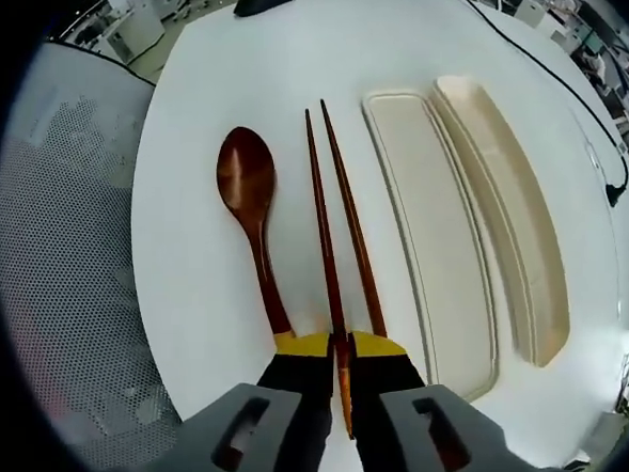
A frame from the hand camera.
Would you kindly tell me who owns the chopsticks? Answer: Sorry, the photo can't show that.
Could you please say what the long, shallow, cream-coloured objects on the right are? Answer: They look like the two halves of an open, narrow case, perhaps for holding utensils.
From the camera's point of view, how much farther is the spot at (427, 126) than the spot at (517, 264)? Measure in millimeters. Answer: 29 millimetres
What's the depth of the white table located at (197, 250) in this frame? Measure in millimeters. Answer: 139 millimetres
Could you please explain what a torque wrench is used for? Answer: A torque wrench is used to tighten a bolt or nut to a specific torque.
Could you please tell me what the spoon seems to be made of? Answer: The spoon seems to be made of dark, reddish-brown wood.
